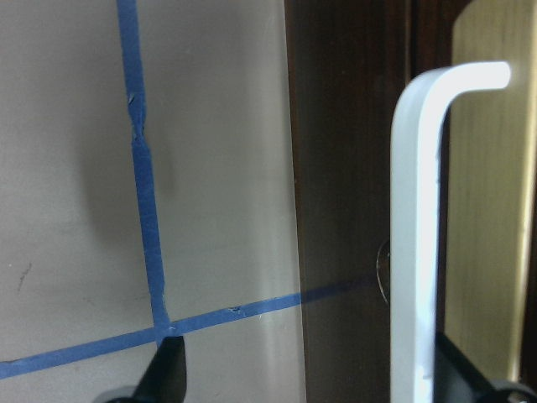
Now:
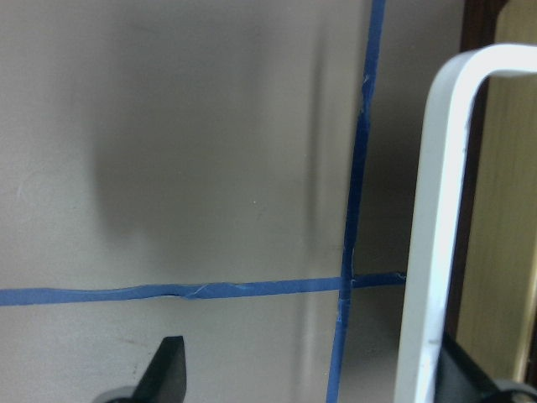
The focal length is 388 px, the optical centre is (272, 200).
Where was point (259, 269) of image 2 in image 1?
[39, 339]
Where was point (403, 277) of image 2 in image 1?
[237, 312]
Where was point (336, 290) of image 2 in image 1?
[152, 343]
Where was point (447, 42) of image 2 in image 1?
[234, 38]
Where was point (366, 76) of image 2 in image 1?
[130, 95]
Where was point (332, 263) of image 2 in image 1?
[138, 314]
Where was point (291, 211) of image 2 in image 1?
[65, 267]
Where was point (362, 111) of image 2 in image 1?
[135, 135]
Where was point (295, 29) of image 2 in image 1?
[14, 52]
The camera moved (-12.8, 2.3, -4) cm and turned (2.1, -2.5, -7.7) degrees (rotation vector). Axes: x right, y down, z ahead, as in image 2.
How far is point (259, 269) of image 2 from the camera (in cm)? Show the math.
In image 1: (39, 339)
Lens distortion: small
With the camera's turn undone = (39, 339) rotated by (-2.1, 2.5, 7.7) degrees = (42, 320)
Parallax in x = 42 - 259 = -217 px
Pixels from centre = 42 - 272 = -230 px
Depth = (focal length * move right - pixels from centre * move ahead) / parallax = (388 * (-12.8) - (-230) * (-4)) / (-217) = (-4966.4 - 920) / (-217) = -5886.4 / (-217) = 27.1 cm
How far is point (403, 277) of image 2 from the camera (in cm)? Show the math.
In image 1: (237, 312)
Lens distortion: small
With the camera's turn undone = (237, 312) rotated by (-2.1, 2.5, 7.7) degrees = (238, 322)
Parallax in x = 238 - 403 = -165 px
Pixels from centre = 238 - 272 = -34 px
Depth = (focal length * move right - pixels from centre * move ahead) / parallax = (388 * (-12.8) - (-34) * (-4)) / (-165) = (-4966.4 - 136) / (-165) = -5102.4 / (-165) = 30.9 cm
